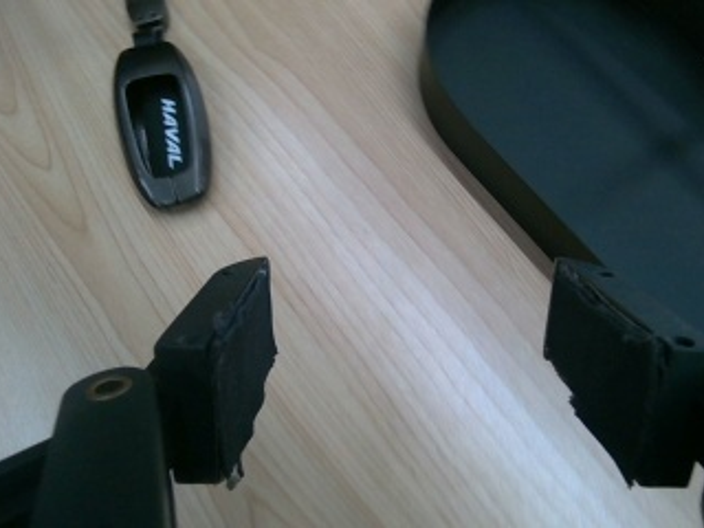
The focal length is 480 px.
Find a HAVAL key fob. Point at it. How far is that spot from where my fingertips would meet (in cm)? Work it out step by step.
Where the fingertips would meet: at (406, 291), depth ≈ 11.2 cm
HAVAL key fob: at (157, 93), depth ≈ 22.6 cm
Forward = object depth - fingertip depth = 22.6 - 11.2 = 11.4 cm
Right of the fingertips ≈ -10.9 cm
Down from the fingertips ≈ -8.7 cm
Distance = √(forward² + right² + down²) = √(11.4² + (-10.9)² + (-8.7)²) = 18.0 cm
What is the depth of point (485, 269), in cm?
22.2
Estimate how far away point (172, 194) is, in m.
0.21
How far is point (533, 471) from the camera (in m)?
0.20
